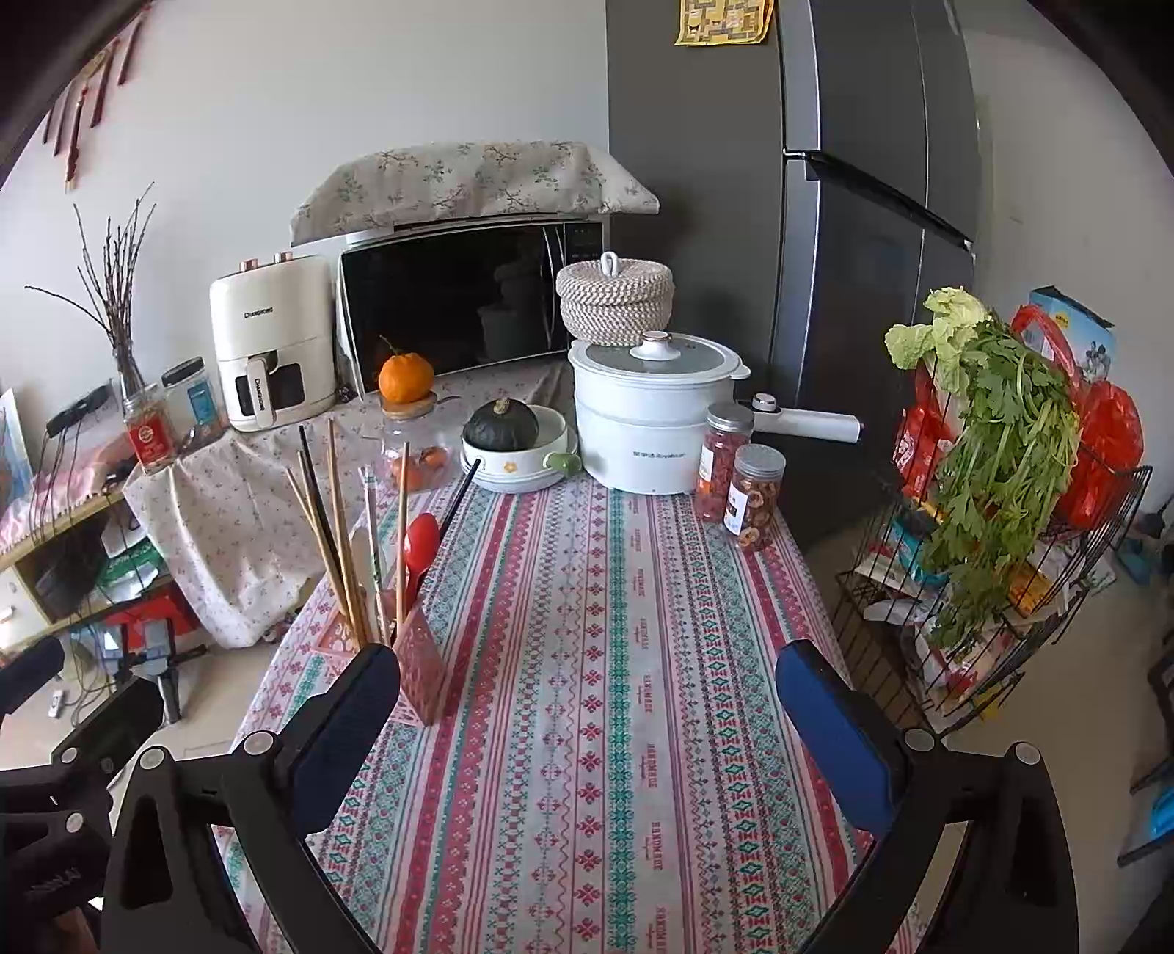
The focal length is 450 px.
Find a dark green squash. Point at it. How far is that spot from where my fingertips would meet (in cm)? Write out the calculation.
Where the fingertips would meet: pixel (594, 641), depth ≈ 12.9 cm
Dark green squash: pixel (499, 425), depth ≈ 58.9 cm
Forward = object depth − fingertip depth = 58.9 − 12.9 = 46.0 cm
Right of the fingertips ≈ -12.3 cm
Down from the fingertips ≈ -15.7 cm
Distance = √(forward² + right² + down²) = √(46.0² + (-12.3)² + (-15.7)²) = 50.1 cm
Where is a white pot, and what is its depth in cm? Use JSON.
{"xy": [642, 402], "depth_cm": 51.9}
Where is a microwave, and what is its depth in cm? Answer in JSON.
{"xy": [462, 296], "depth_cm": 64.8}
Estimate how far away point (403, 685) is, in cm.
31.0
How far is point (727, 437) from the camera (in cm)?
49.9
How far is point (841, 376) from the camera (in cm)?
69.0
